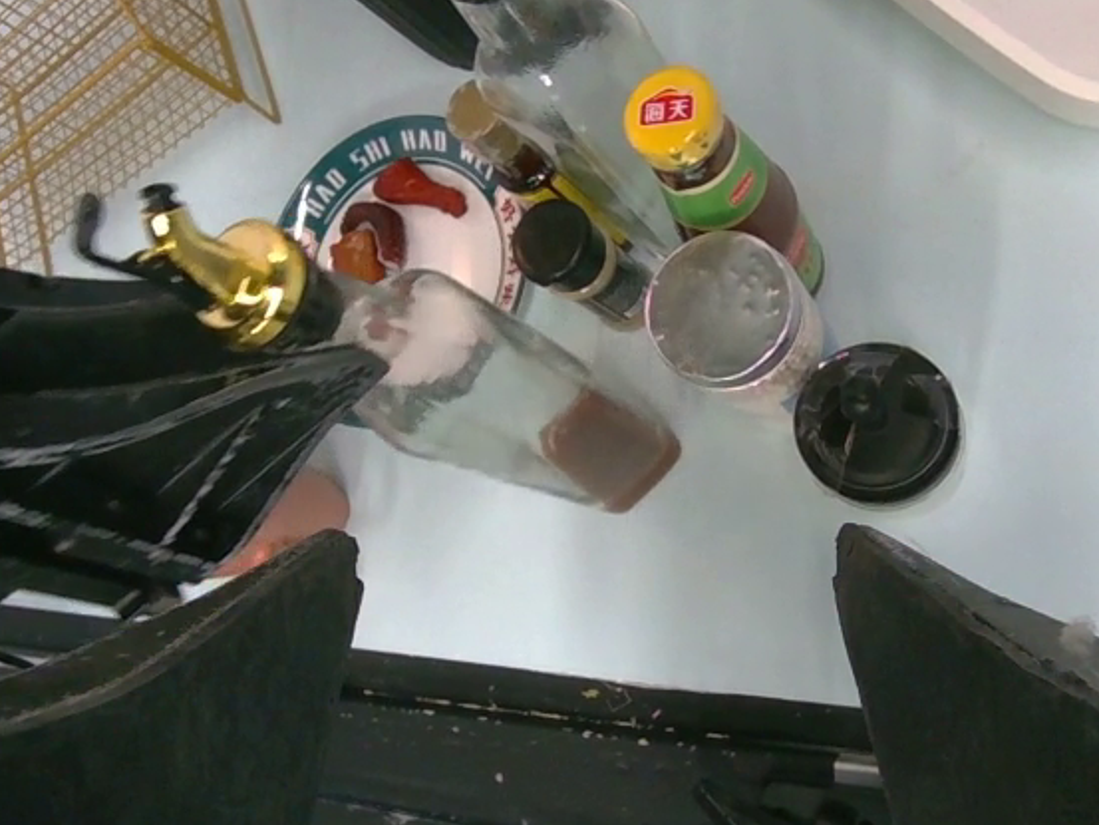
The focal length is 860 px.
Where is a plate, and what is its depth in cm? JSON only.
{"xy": [458, 245], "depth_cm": 53.3}
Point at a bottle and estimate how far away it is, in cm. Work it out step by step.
Pixel: (563, 56)
Opposite edges: (514, 126), (631, 12)
Span in pixels = sqrt((631 - 514)^2 + (126 - 12)^2) = 163 px
Actual span ≈ 5.8 cm
Distance from the camera = focal length * actual span / span in pixels = 860 * 5.8 / 163 = 30.6 cm
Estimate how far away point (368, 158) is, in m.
0.56
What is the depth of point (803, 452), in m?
0.33
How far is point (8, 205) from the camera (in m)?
0.72
